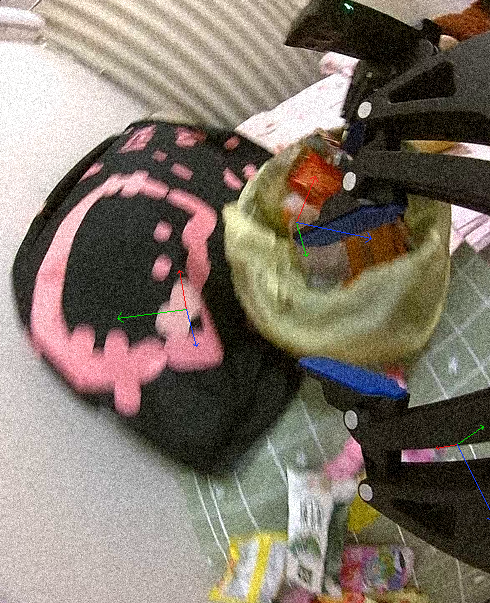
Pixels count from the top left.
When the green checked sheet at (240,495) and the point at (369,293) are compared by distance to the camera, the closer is the point at (369,293).
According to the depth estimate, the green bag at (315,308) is 192 mm from the camera.
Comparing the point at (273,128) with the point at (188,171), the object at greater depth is the point at (273,128).
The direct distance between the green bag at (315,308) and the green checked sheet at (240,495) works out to 212 mm.
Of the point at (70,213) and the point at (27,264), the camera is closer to the point at (27,264).
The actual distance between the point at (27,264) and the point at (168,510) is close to 322 mm.
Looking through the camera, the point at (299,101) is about 1132 mm away.
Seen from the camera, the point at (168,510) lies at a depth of 208 mm.
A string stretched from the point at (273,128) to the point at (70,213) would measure 1080 mm.
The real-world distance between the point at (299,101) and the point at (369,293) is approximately 1525 mm.
